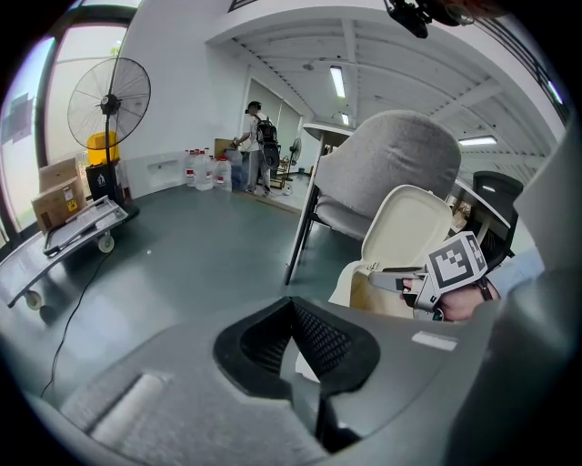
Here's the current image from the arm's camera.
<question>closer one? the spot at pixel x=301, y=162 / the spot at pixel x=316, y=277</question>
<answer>The spot at pixel x=316, y=277</answer>
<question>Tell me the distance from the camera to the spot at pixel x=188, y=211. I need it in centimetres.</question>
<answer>121 cm</answer>
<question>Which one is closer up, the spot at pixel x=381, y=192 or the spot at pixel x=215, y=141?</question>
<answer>The spot at pixel x=381, y=192</answer>
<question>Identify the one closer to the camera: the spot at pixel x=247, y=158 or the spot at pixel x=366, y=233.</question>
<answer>The spot at pixel x=366, y=233</answer>
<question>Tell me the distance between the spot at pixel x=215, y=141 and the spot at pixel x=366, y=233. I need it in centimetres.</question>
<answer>294 cm</answer>
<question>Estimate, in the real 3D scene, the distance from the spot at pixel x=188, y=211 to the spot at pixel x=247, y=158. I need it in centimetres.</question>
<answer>175 cm</answer>
